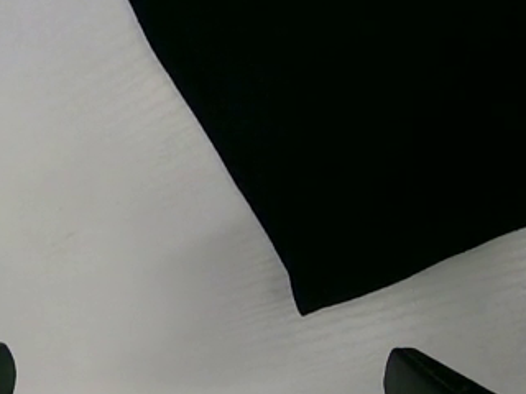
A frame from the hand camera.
Does the black cloth near x=423, y=69 appear on the left or right relative to the tool tip? Tell me briefly.
Answer:
Pretty sure it's right.
How far ahead of the fingertips, along the approach axis, is the black cloth near x=423, y=69? (in millimetres) Tell me briefly.
Answer:
The black cloth near x=423, y=69: 78 mm.
